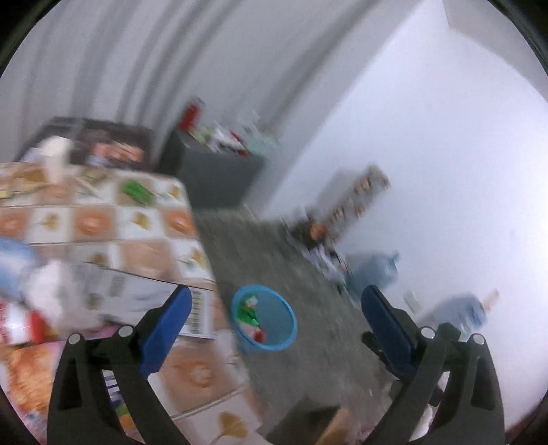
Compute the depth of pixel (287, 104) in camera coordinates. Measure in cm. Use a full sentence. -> The depth of pixel (287, 104) is 126.9 cm.
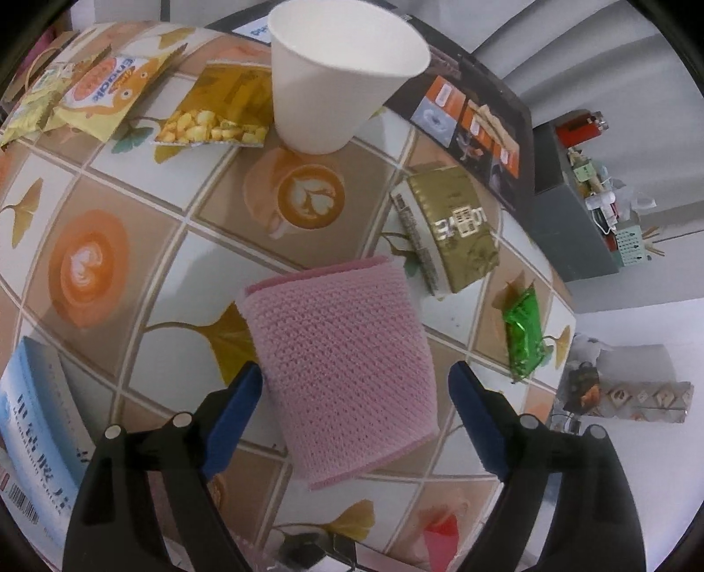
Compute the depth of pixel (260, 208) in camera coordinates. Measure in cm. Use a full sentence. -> The depth of pixel (260, 208) is 13.5 cm.
